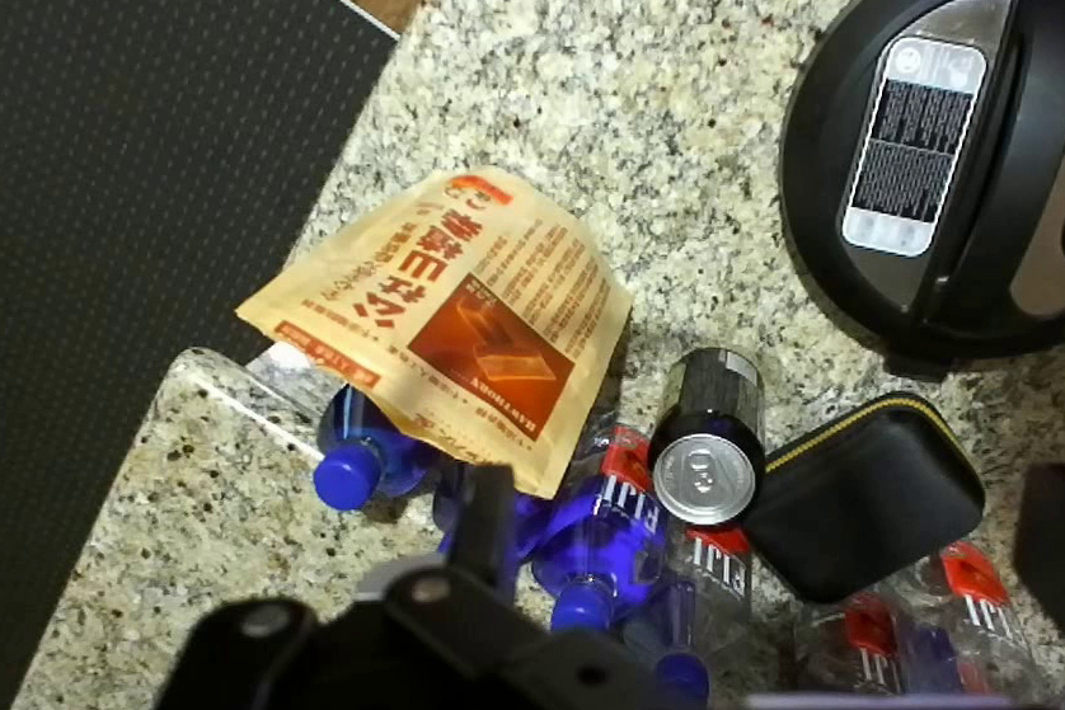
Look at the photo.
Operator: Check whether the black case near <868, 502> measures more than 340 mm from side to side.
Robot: Nope.
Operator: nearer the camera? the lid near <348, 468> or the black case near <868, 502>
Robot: lid
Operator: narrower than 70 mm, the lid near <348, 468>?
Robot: Yep.
